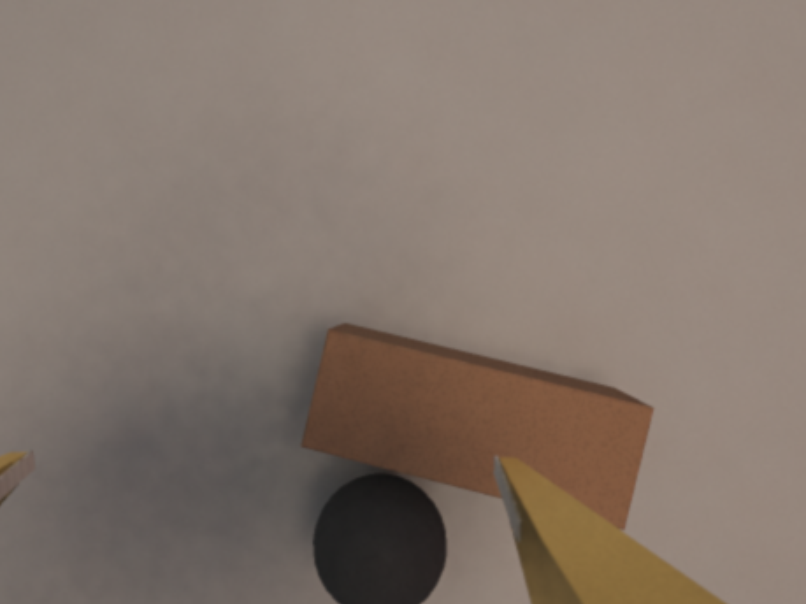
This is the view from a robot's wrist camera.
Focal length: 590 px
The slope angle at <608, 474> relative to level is 0°.
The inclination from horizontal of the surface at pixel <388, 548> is 22°.
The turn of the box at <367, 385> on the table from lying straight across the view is 13°.
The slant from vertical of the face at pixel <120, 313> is 90°.
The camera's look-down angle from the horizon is 87°.
